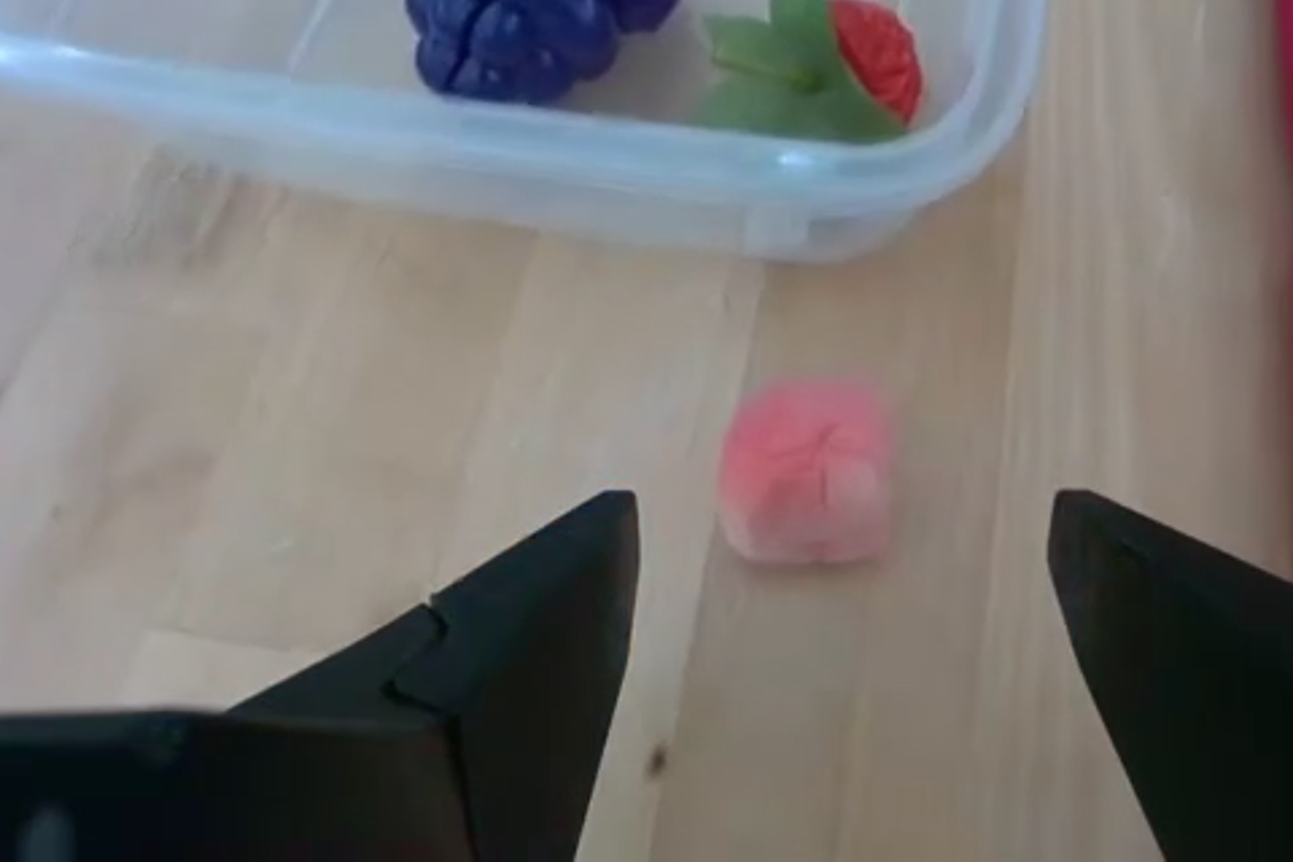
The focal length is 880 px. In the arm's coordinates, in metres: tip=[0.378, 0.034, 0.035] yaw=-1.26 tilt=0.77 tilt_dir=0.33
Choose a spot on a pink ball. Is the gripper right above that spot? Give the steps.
Pink ball: pixel (804, 480)
Spot straight below the gripper: (839, 596)
Gap right in the picture ≈ -0.006 m
Gap up in the picture ≈ 0.012 m
Picture right, in the arm's axes = (cos(yaw), sin(yaw)) = (cos(-1.26), sin(-1.26)) = (0.306, -0.952)
Picture up, in the arm's axes = (-sin(yaw), cos(yaw)) = (0.952, 0.306)
Move = gap right × picture right + gap up × picture up = -0.006 × (0.306, -0.952) + 0.012 × (0.952, 0.306) = (0.010, 0.009) m
Target = tip + move = (0.378, 0.034) + (0.010, 0.009) = (0.388, 0.043) m
Length of the move = √(0.010² + 0.009²) = 0.013 m
Lined up (within 0.02 m)? 0.013 < 0.02, so yes
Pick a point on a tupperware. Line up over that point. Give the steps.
Tupperware: pixel (181, 9)
Spot straight below the gripper: (839, 596)
Gap right in the picture ≈ -0.147 m
Gap up in the picture ≈ 0.134 m
Picture right, in the arm's axes = (cos(yaw), sin(yaw)) = (cos(-1.26), sin(-1.26)) = (0.306, -0.952)
Picture up, in the arm's axes = (-sin(yaw), cos(yaw)) = (0.952, 0.306)
Move = gap right × picture right + gap up × picture up = -0.147 × (0.306, -0.952) + 0.134 × (0.952, 0.306) = (0.083, 0.181) m
Target = tip + move = (0.378, 0.034) + (0.083, 0.181) = (0.461, 0.215) m
Length of the move = √(0.083² + 0.181²) = 0.199 m
Lined up to begin with (within 0.02 m)? 0.199 ≥ 0.02, so no
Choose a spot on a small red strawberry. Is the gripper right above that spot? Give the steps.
Small red strawberry: pixel (876, 39)
Spot straight below the gripper: (839, 596)
Gap right in the picture ≈ 0.008 m
Gap up in the picture ≈ 0.091 m
Picture right, in the arm's axes = (cos(yaw), sin(yaw)) = (cos(-1.26), sin(-1.26)) = (0.306, -0.952)
Picture up, in the arm's axes = (-sin(yaw), cos(yaw)) = (0.952, 0.306)
Move = gap right × picture right + gap up × picture up = 0.008 × (0.306, -0.952) + 0.091 × (0.952, 0.306) = (0.089, 0.020) m
Target = tip + move = (0.378, 0.034) + (0.089, 0.020) = (0.467, 0.054) m
Length of the move = √(0.089² + 0.020²) = 0.091 m
Lined up (within 0.02 m)? 0.091 ≥ 0.02, so no
